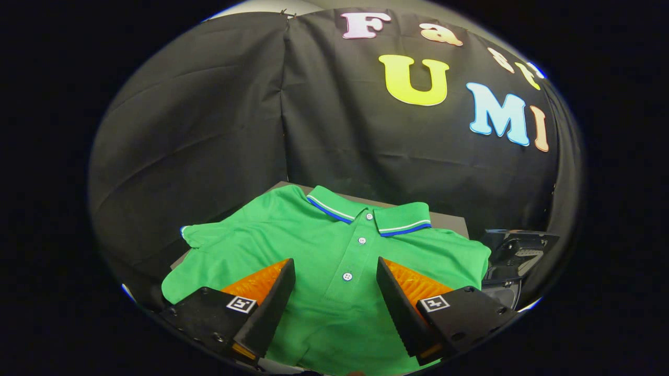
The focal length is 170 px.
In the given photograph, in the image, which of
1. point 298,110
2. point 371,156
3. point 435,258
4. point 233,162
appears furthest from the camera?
point 371,156

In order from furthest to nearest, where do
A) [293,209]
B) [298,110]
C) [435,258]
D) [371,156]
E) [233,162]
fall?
[371,156] → [298,110] → [233,162] → [293,209] → [435,258]

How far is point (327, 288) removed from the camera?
5.86 inches

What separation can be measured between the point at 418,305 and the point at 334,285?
4.21 inches

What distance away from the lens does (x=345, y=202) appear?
0.277 m

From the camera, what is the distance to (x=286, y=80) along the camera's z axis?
600 millimetres

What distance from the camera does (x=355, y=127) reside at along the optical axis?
2.441 feet

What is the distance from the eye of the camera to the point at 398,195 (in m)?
0.864

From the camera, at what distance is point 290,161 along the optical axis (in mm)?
840

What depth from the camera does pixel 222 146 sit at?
0.519 meters

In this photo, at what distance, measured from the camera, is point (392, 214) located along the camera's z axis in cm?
24.2

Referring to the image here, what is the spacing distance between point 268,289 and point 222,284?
0.100 meters

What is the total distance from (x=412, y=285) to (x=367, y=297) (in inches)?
2.80

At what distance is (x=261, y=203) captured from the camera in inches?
11.76

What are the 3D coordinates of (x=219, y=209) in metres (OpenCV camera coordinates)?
(-0.499, 0.066, 0.591)

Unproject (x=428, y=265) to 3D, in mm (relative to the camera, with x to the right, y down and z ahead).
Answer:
(105, 94, 165)

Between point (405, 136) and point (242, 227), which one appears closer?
point (242, 227)

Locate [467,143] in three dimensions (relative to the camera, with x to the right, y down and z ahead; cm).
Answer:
(60.2, -27.7, 59.9)

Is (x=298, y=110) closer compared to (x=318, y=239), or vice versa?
(x=318, y=239)

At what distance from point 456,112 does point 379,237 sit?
30.63 inches

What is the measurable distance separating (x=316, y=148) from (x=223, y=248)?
0.718 m

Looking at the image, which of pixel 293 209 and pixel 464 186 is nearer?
pixel 293 209

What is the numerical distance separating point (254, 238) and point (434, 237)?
24.5 centimetres
